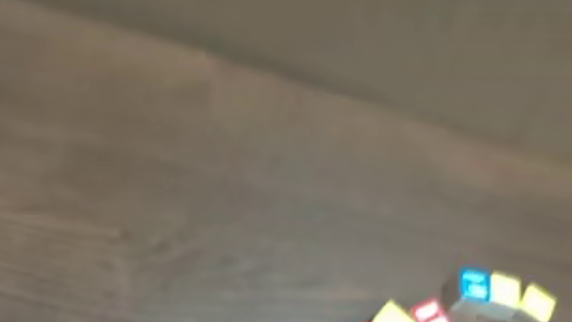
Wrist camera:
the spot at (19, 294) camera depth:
49.2 centimetres
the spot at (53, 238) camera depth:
53.0 centimetres
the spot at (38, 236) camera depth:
52.8 centimetres
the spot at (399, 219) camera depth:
63.1 centimetres
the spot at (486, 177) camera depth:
70.2 centimetres
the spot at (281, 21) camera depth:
68.3 centimetres
